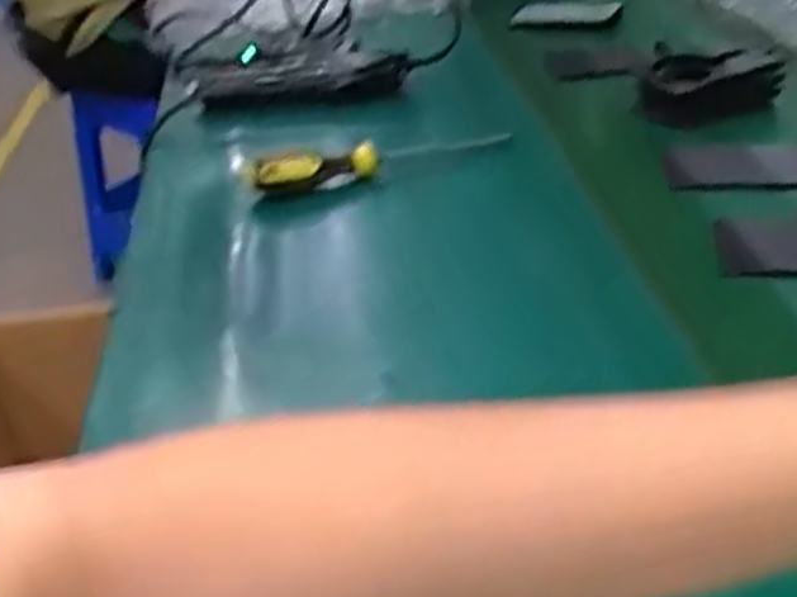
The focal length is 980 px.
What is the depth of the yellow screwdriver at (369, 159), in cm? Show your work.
Opposite edges: (240, 177), (508, 140)
Physical size parallel to the image plane ~ 21.7 cm
Apparent size = sqrt((508 - 240)**2 + (177 - 140)**2) = 271 px
Depth = focal length * physical size / apparent size = 980 * 21.7 / 271 = 78.5 cm
